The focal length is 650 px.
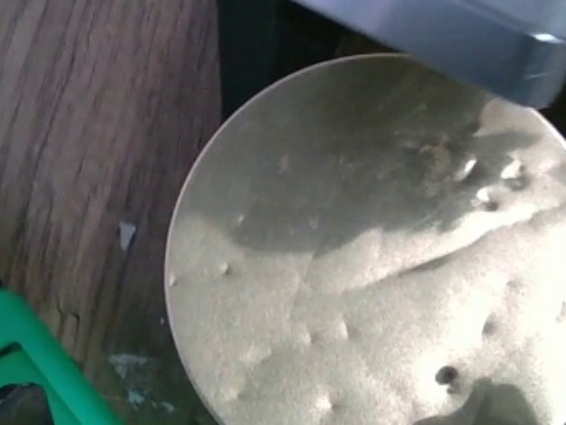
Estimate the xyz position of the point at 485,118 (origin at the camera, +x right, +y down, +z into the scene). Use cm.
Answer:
(3.9, -1.8, 12.2)

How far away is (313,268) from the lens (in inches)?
4.90

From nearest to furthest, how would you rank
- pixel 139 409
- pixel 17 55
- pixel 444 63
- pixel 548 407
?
pixel 444 63, pixel 548 407, pixel 139 409, pixel 17 55

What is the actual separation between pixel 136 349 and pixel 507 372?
110 mm

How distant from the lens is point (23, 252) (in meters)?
0.198

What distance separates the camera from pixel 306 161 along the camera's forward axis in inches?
5.03

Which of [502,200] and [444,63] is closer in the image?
[444,63]

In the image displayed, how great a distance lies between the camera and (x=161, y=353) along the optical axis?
0.613 ft

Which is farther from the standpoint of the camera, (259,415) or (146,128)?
(146,128)

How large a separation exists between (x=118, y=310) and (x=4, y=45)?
96 millimetres

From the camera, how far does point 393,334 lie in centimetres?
11.9

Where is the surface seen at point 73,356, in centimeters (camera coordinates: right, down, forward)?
(-5.9, 4.1, 18.9)

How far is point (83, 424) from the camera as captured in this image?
0.141 m

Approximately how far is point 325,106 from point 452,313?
0.047 metres

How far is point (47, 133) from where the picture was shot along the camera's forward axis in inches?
8.08

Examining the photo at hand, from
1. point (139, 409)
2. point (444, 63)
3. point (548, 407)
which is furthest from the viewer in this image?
point (139, 409)

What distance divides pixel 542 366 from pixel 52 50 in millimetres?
174

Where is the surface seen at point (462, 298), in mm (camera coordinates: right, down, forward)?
(33, 16, 118)

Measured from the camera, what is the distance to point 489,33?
7.6 cm

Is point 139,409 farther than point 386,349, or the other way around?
point 139,409

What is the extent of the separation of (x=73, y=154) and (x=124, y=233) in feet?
0.101

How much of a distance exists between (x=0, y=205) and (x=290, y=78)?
0.116 m

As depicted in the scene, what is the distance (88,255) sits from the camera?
0.640 ft
